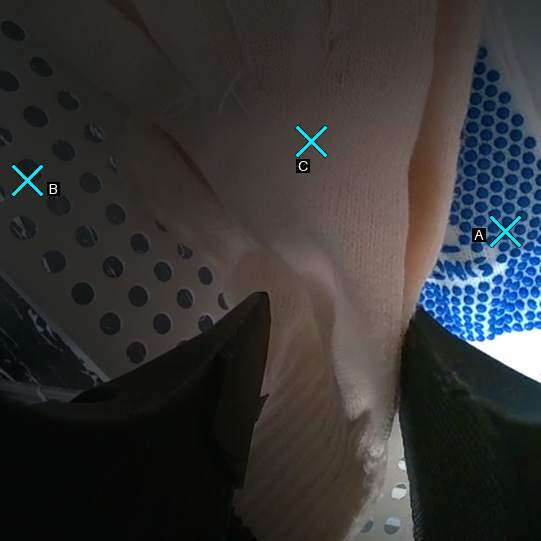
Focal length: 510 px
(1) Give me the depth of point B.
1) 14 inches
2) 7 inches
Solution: 2
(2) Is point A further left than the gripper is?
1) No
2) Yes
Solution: 1
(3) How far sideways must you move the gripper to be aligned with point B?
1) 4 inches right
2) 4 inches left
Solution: 2
